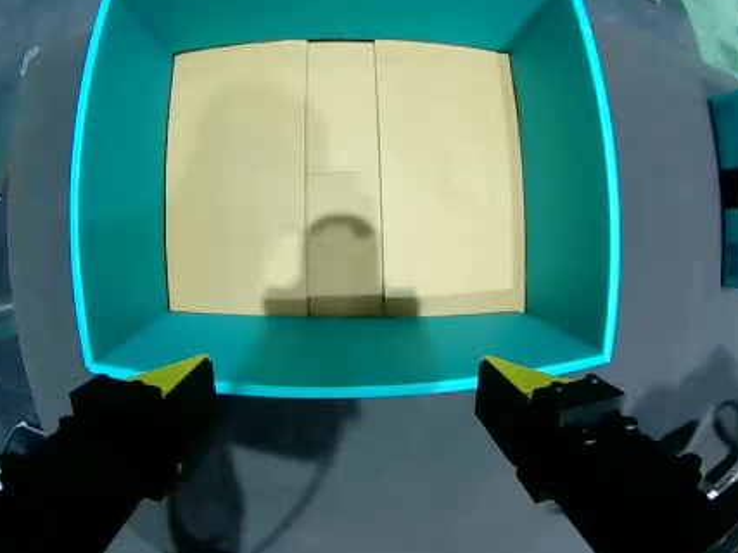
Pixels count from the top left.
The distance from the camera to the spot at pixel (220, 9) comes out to 231 mm.
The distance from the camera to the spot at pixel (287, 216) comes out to 324 mm.
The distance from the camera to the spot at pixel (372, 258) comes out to 333 mm.
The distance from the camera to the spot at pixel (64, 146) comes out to 300 mm.
